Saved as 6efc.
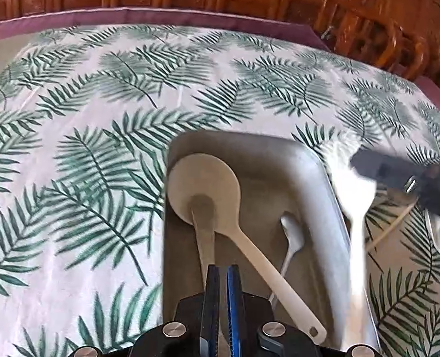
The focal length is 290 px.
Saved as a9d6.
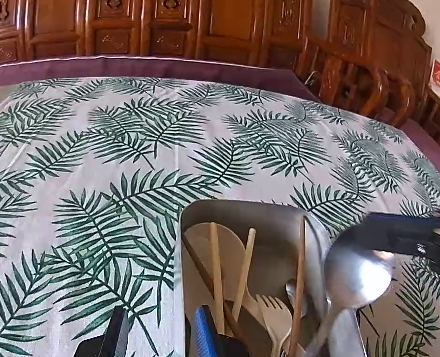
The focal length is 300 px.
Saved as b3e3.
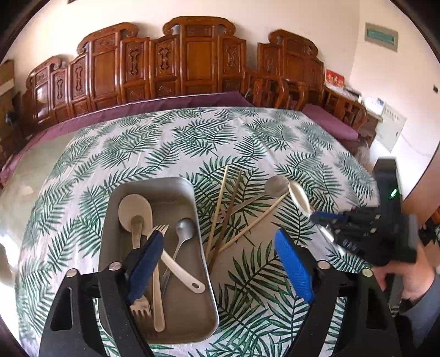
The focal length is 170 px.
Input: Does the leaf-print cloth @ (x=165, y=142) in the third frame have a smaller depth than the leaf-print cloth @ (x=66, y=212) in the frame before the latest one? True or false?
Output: false
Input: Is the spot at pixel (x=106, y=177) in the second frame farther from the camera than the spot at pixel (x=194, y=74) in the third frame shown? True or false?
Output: false
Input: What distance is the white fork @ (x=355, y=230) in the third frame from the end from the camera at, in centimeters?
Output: 16.6
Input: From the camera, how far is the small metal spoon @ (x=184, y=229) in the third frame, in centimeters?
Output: 23.0
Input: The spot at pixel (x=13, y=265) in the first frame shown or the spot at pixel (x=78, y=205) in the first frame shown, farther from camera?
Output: spot at pixel (x=78, y=205) in the first frame shown
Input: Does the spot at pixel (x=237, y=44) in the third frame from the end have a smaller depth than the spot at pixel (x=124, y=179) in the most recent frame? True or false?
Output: false
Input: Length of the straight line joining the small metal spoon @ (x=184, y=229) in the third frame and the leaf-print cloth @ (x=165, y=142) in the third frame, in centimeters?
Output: 25.0
